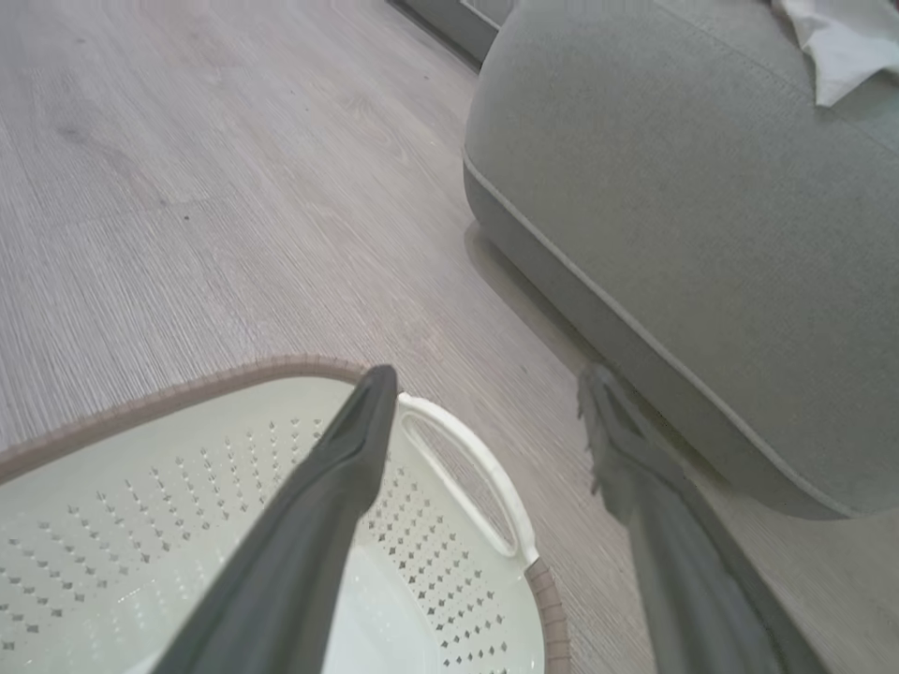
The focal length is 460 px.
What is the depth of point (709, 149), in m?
0.36
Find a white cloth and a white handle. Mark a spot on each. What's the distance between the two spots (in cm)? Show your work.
White cloth: at (860, 38), depth ≈ 31.1 cm
White handle: at (418, 408), depth ≈ 26.2 cm
Offset across the image ≈ 39.4 cm
Depth offset = 31.1 - 26.2 = 4.9 cm
Straight-line distance = √(offset across the image² + depth offset²) = √(39.4² + 4.9²) = 39.7 cm
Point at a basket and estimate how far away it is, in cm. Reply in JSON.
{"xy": [60, 572], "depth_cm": 23.2}
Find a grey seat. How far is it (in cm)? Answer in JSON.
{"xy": [822, 268], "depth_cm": 33.1}
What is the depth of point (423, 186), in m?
0.70
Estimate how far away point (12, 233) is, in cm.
41.8
